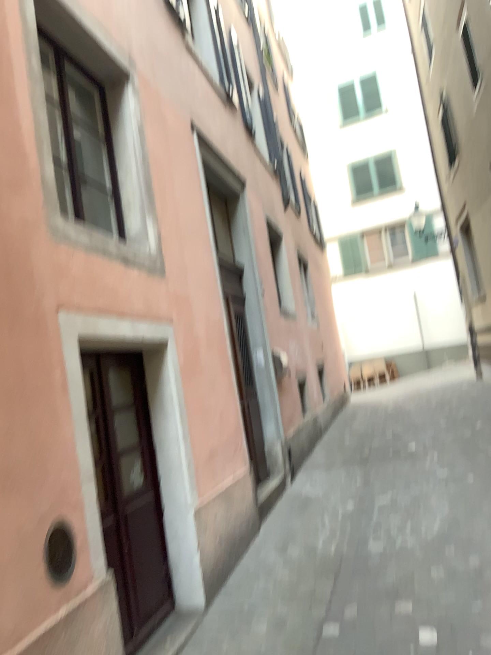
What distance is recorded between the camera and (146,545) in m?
3.16

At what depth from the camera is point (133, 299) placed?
3.12 meters

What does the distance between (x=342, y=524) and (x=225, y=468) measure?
1.18m

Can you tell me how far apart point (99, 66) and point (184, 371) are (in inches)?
81.1

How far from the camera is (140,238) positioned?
349 cm

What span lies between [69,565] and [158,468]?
130 centimetres

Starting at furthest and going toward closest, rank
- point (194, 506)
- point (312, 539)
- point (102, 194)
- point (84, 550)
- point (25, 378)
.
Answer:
point (312, 539)
point (102, 194)
point (194, 506)
point (84, 550)
point (25, 378)

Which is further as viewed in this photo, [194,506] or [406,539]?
[406,539]

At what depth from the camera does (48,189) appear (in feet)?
8.10

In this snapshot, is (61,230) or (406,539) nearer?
(61,230)

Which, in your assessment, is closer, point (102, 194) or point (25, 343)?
point (25, 343)

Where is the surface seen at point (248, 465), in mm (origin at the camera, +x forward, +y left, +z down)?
(4863, -14, 1241)

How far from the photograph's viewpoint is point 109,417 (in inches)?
122

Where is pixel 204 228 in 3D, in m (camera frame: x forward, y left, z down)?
(4.68, 0.36, -0.84)

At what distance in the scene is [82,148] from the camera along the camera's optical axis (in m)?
3.77

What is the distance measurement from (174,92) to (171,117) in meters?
0.54

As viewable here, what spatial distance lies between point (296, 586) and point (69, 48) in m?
3.57

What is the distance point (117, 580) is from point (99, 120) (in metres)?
2.96

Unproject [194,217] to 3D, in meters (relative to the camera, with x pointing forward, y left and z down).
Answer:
(4.48, 0.43, -0.88)

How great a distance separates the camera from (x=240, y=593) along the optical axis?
11.5ft

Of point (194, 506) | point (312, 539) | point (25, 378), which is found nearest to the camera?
point (25, 378)

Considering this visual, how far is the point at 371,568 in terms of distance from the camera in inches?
144

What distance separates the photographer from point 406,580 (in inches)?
134
